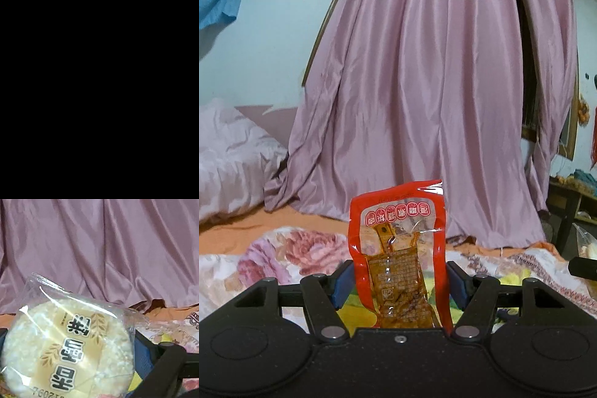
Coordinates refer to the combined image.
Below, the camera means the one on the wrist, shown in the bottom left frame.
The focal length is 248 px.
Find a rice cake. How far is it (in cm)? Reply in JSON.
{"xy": [67, 355], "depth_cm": 11.3}
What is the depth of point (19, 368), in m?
0.109
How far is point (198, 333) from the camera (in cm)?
41.1
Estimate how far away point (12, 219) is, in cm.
98.8
